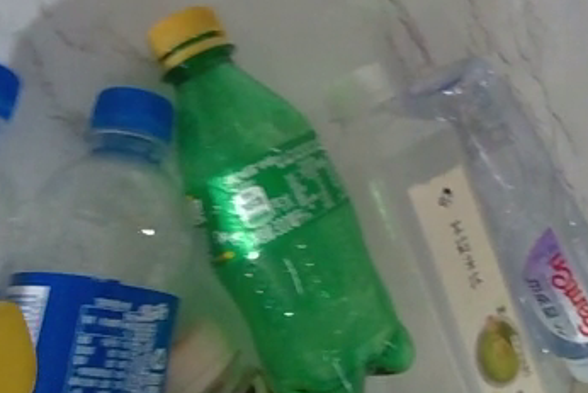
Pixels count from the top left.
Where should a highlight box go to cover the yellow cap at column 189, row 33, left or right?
left

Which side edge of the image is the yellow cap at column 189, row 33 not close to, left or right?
right

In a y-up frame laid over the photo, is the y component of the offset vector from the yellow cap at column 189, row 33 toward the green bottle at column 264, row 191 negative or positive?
negative

